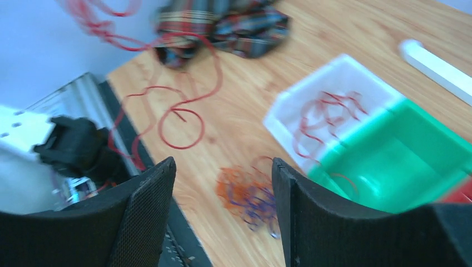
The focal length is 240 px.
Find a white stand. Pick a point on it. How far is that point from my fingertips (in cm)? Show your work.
Where the fingertips would meet: pixel (224, 163), depth ≈ 14.9 cm
White stand: pixel (26, 127), depth ≈ 33.0 cm
Ahead = object depth − fingertip depth = 33.0 − 14.9 = 18.1 cm
Right of the fingertips ≈ -28.2 cm
Down from the fingertips ≈ -2.6 cm
Total distance = √(ahead² + right² + down²) = √(18.1² + (-28.2)² + (-2.6)²) = 33.6 cm
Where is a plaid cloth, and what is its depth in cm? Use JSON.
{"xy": [243, 25], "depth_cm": 52.3}
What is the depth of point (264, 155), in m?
0.432
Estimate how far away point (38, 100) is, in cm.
61.1
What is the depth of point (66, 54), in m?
0.574
